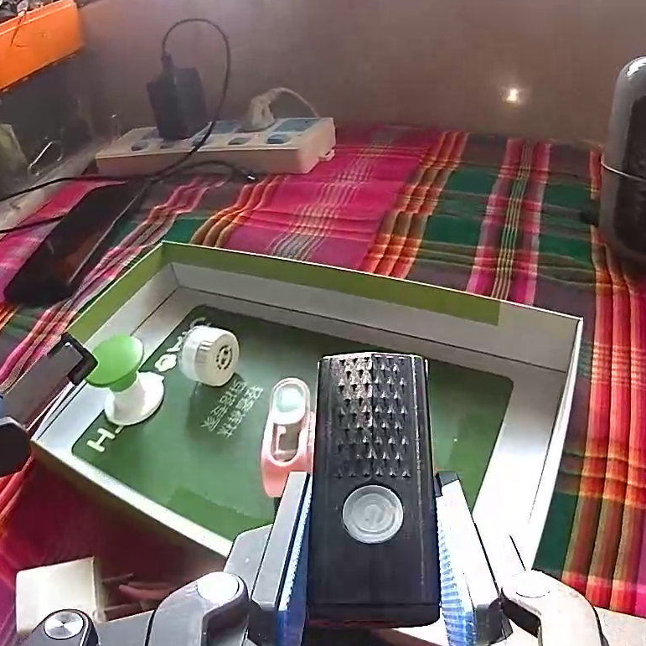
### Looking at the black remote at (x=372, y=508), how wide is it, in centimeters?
2.6 centimeters

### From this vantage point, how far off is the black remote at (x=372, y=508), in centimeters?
10.6 centimeters

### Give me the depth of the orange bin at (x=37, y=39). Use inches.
16.7 inches

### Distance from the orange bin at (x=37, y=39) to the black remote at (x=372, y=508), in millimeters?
642 millimeters

